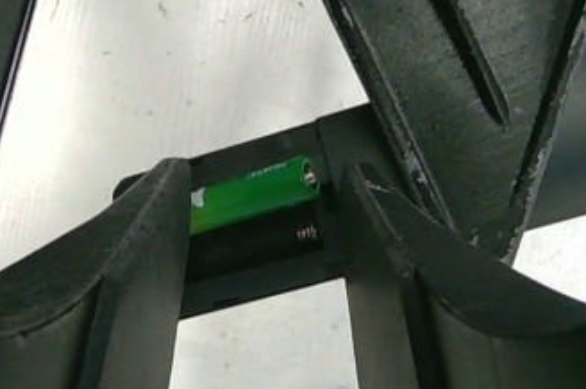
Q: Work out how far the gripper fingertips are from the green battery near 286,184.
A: ~1.1 centimetres.
